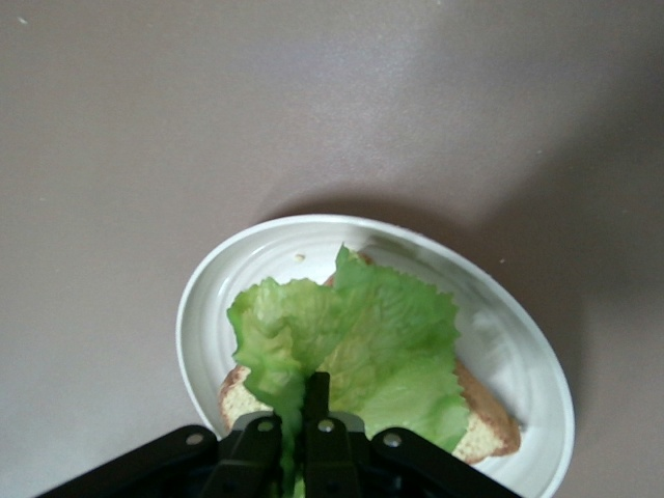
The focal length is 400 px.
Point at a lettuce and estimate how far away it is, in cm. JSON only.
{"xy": [377, 329], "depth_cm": 15.0}
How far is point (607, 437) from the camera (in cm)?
18.6
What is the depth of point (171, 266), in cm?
24.3
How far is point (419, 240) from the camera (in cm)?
15.2
